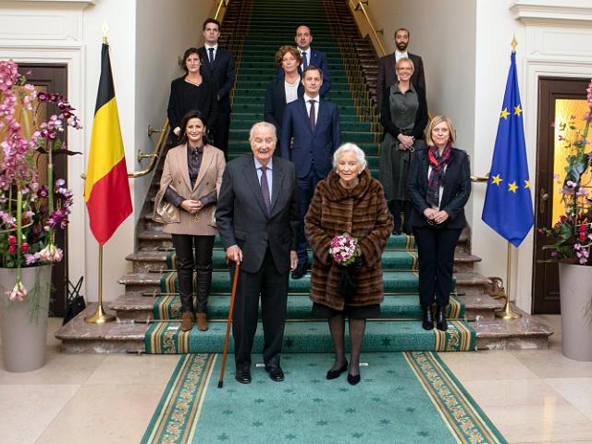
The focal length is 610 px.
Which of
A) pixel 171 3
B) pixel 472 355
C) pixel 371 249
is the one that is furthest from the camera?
pixel 171 3

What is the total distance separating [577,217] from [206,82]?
11.4ft

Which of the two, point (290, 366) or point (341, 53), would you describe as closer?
point (290, 366)

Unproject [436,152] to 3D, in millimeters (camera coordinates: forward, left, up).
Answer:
(4816, -1118, 557)

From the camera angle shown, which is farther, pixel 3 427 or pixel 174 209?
pixel 174 209

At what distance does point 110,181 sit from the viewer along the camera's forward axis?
524 cm

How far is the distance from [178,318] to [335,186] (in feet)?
6.53

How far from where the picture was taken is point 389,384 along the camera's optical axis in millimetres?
4185

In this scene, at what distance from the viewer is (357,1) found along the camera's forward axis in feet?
40.1

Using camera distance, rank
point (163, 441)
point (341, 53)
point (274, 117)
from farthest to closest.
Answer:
point (341, 53) → point (274, 117) → point (163, 441)

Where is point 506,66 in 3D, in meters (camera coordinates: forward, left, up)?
(6.08, -2.12, 1.57)

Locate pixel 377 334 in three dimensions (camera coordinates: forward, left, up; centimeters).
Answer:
(490, -66, -91)

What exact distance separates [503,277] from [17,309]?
4503mm

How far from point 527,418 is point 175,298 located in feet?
9.93

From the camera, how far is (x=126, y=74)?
5.95 metres

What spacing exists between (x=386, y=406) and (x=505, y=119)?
2999 millimetres

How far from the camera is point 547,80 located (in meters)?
6.20

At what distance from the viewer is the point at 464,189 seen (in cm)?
479

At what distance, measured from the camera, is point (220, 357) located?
473 centimetres

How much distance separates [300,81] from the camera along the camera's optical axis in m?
5.57

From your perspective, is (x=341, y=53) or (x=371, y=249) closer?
(x=371, y=249)

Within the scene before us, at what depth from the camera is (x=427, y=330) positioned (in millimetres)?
4985

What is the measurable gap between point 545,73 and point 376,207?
10.6ft
